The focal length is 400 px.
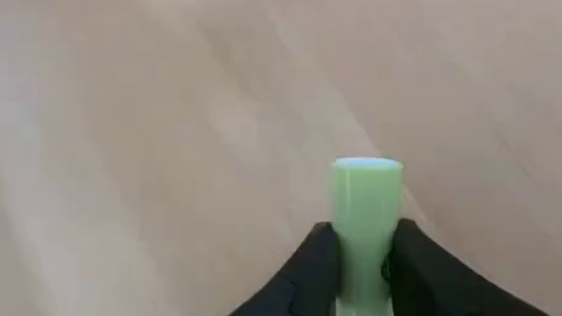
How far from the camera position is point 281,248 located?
4.99 inches

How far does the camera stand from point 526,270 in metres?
0.107

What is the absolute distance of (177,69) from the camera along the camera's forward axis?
0.478 feet

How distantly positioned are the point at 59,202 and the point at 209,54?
0.075 m

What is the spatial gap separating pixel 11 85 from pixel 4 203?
0.147 feet

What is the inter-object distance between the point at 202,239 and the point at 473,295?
3.60 inches

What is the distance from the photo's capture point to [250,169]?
13.3 cm

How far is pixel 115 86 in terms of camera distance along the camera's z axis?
0.151 m

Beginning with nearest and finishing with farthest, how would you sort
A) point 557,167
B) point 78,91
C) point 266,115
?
point 557,167 < point 266,115 < point 78,91

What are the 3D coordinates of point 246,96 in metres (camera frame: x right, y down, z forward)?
(-0.011, -0.020, 0.137)

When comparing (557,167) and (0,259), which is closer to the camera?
(557,167)

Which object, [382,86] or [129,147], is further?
[129,147]

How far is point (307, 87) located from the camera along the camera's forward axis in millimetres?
132

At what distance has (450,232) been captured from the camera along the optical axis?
11.4cm

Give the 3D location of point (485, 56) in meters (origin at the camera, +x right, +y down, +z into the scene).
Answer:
(0.062, -0.031, 0.119)

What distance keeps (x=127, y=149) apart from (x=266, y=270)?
2.55 inches

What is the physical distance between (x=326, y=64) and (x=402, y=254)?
0.234ft

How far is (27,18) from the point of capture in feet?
0.544

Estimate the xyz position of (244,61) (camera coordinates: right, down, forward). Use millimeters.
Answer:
(-12, -33, 139)

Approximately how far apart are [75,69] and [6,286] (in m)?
0.082

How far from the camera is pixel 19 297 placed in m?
0.149

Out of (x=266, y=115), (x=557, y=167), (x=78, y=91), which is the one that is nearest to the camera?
(x=557, y=167)
